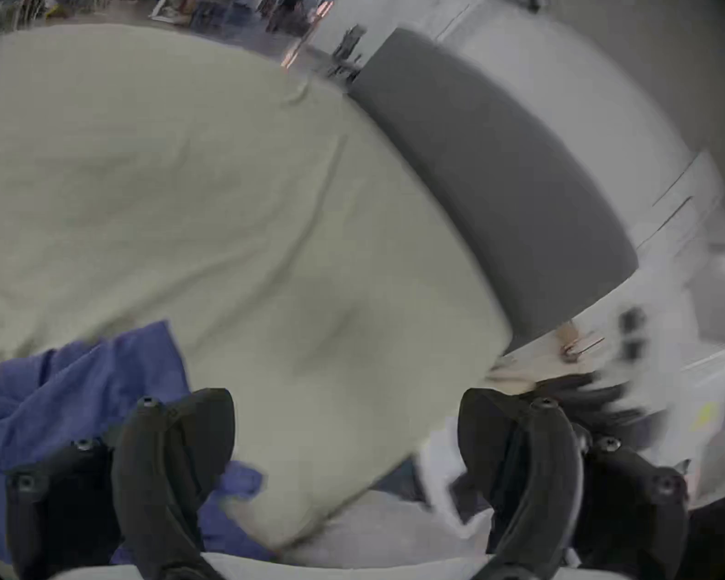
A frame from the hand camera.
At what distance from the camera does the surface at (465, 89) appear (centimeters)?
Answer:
Its depth is about 75cm.
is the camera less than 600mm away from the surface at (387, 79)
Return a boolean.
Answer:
false
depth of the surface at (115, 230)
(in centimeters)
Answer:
Looks like 19cm.
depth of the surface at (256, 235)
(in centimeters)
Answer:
31cm from the camera.
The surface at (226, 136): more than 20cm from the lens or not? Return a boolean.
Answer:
true
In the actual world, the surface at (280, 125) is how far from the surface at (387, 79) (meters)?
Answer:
Close to 0.83m.
